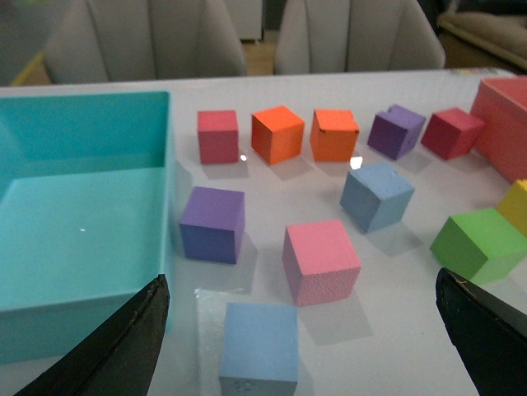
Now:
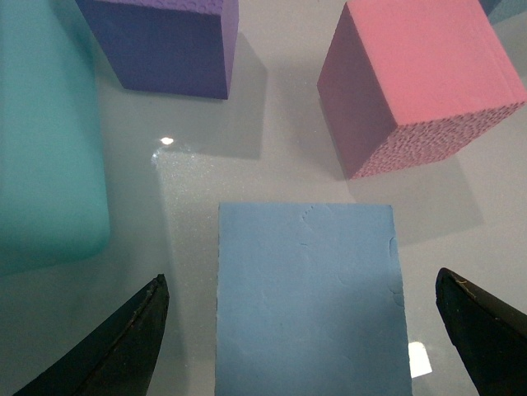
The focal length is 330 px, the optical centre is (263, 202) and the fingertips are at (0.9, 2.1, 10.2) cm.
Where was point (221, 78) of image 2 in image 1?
[233, 255]
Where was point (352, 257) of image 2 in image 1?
[278, 325]
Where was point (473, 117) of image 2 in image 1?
[338, 273]
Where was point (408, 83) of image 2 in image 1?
[308, 258]
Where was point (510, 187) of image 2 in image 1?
[387, 314]
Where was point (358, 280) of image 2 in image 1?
[280, 334]
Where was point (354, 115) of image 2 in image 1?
[292, 272]
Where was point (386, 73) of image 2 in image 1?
[299, 254]
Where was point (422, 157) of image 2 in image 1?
[331, 295]
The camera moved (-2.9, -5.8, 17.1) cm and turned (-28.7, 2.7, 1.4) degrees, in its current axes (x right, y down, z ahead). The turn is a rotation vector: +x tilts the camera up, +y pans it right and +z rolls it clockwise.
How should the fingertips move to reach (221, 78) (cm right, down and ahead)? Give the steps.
Match in image 1: (233, 255)
Lens distortion: small
With the camera's turn undone = (233, 255) rotated by (28.7, -2.7, -1.4) degrees = (214, 85)
Disparity in x = 214 - 221 = -7 px, too small to triangulate
Depth by eye ~ 16.9 cm
Right of the camera = (x - centre x) * depth / focal length = (221 - 263) * 16.9 / 330 = -2.2 cm
Down from the camera = (y - centre y) * depth / focal length = (78 - 202) * 16.9 / 330 = -6.4 cm
Offset = (right, down, depth) - fingertips = (-2.2, -6.4, 16.9) - (0.9, 2.1, 10.2) = (-3.1, -8.5, 6.7) cm
Would closing now pinch that exact spot? no
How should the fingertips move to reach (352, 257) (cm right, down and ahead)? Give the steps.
Match in image 1: (278, 325)
Lens distortion: small
With the camera's turn undone = (278, 325) rotated by (28.7, -2.7, -1.4) degrees = (263, 154)
Disparity in y = 154 - 257 = -103 px
Pixels from centre = 154 - 202 = -48 px
Depth = (focal length * move down - pixels from centre * move ahead) / disparity = (330 * (-5.8) - (-48) * 17.1) / (-103) = (-1914 - (-820.8)) / (-103) = -1093.2 / (-103) = 10.6 cm
Right of the camera = (x - centre x) * depth / focal length = (352 - 263) * 10.6 / 330 = 2.9 cm
Down from the camera = (y - centre y) * depth / focal length = (257 - 202) * 10.6 / 330 = 1.8 cm
Offset = (right, down, depth) - fingertips = (2.9, 1.8, 10.6) - (0.9, 2.1, 10.2) = (2.0, -0.3, 0.4) cm
Would closing now pinch that exact spot? maybe
